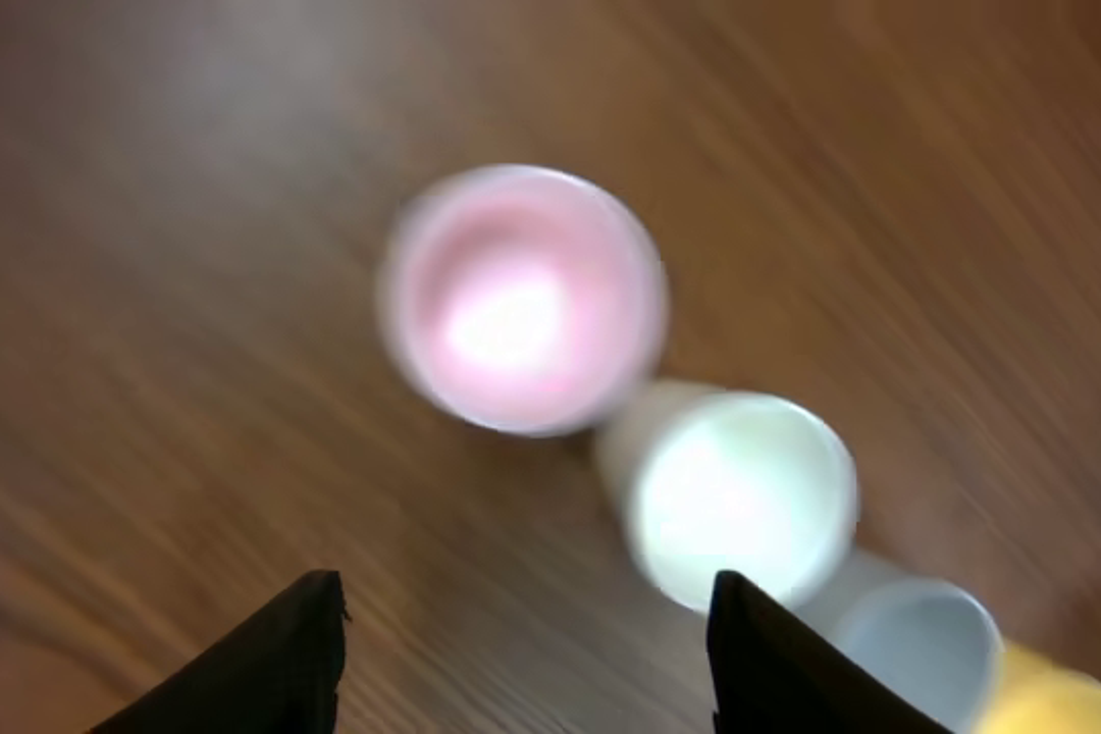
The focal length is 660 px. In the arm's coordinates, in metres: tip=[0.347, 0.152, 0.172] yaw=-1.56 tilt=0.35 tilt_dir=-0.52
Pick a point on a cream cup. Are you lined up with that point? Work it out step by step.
Cream cup: pixel (745, 496)
Going straight down, the gripper lands at: (447, 383)
Offset right in the image ~ 0.098 m
Offset up in the image ~ -0.029 m
Image right, in the arm's axes = (cos(yaw), sin(yaw)) = (cos(-1.56), sin(-1.56)) = (0.011, -1.000)
Image up, in the arm's axes = (-sin(yaw), cos(yaw)) = (1.000, 0.011)
Move = offset right * image right + offset up * image up = 0.098 * (0.011, -1.000) + (-0.029) * (1.000, 0.011) = (-0.028, -0.098) m
Target = tip + move = (0.347, 0.152) + (-0.028, -0.098) = (0.319, 0.054) m
Distance to move = sqrt((-0.028)**2 + (-0.098)**2) = 0.102 m
Lined up (within 0.02 m)? 0.102 >= 0.02, so no
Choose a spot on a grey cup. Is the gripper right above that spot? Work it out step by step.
Grey cup: pixel (918, 633)
Going straight down, the gripper lands at: (447, 383)
Offset right in the image ~ 0.191 m
Offset up in the image ~ -0.100 m
Image right, in the arm's axes = (cos(yaw), sin(yaw)) = (cos(-1.56), sin(-1.56)) = (0.011, -1.000)
Image up, in the arm's axes = (-sin(yaw), cos(yaw)) = (1.000, 0.011)
Move = offset right * image right + offset up * image up = 0.191 * (0.011, -1.000) + (-0.100) * (1.000, 0.011) = (-0.098, -0.192) m
Target = tip + move = (0.347, 0.152) + (-0.098, -0.192) = (0.249, -0.040) m
Distance to move = sqrt((-0.098)**2 + (-0.192)**2) = 0.216 m
Lined up (within 0.02 m)? 0.216 >= 0.02, so no
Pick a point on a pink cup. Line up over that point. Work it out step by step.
Pink cup: pixel (525, 298)
Going straight down, the gripper lands at: (447, 383)
Offset right in the image ~ 0.032 m
Offset up in the image ~ 0.035 m
Image right, in the arm's axes = (cos(yaw), sin(yaw)) = (cos(-1.56), sin(-1.56)) = (0.011, -1.000)
Image up, in the arm's axes = (-sin(yaw), cos(yaw)) = (1.000, 0.011)
Move = offset right * image right + offset up * image up = 0.032 * (0.011, -1.000) + 0.035 * (1.000, 0.011) = (0.035, -0.032) m
Target = tip + move = (0.347, 0.152) + (0.035, -0.032) = (0.382, 0.120) m
Distance to move = sqrt(0.035**2 + (-0.032)**2) = 0.047 m
Already lined up (within 0.02 m)? 0.047 >= 0.02, so no
